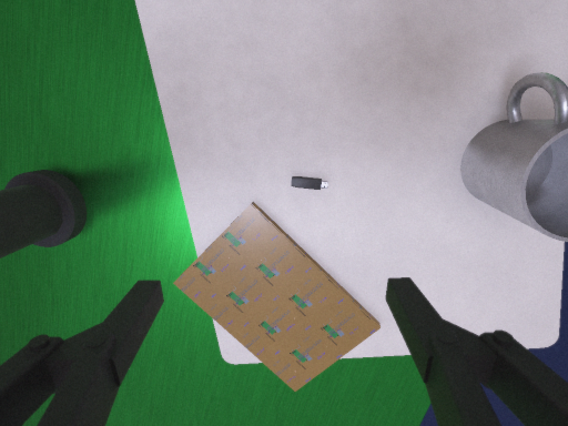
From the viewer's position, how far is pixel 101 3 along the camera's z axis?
0.333 metres

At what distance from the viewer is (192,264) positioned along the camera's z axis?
1.268 ft

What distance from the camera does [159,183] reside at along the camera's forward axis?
378mm

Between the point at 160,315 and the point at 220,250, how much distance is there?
0.135 m

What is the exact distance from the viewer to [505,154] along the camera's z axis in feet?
0.841

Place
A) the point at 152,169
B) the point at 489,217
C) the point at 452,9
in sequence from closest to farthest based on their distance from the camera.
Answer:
the point at 452,9 < the point at 489,217 < the point at 152,169

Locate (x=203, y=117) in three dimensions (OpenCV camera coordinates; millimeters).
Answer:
(-85, -101, 349)

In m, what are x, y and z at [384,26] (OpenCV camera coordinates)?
(0.093, -0.173, 0.307)

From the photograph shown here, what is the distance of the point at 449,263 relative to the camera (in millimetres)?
361

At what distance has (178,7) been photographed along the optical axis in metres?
0.323

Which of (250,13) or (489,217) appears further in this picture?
(489,217)

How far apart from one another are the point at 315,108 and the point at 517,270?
0.900 ft

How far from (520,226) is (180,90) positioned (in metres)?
0.378

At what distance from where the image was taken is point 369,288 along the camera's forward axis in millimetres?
380

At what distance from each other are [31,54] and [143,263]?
25.7 cm

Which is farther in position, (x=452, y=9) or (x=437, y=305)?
(x=437, y=305)

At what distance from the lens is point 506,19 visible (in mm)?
294
